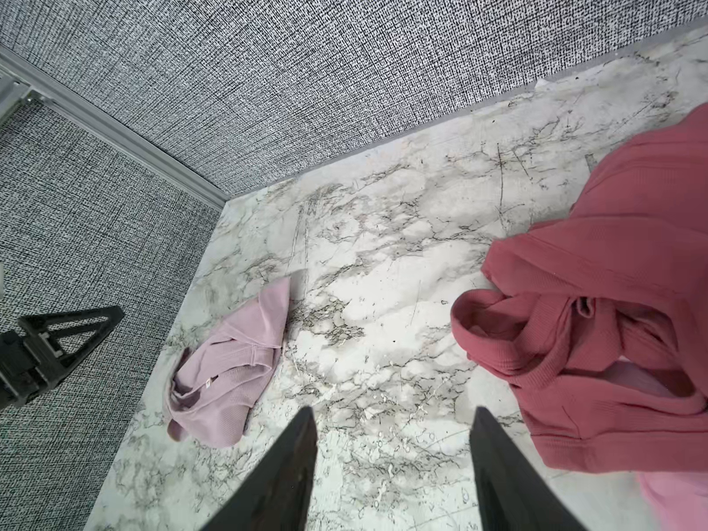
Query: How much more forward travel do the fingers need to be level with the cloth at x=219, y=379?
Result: 247 mm.
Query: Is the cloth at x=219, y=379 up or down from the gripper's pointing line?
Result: Down.
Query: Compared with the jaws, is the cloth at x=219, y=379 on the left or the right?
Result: Left.
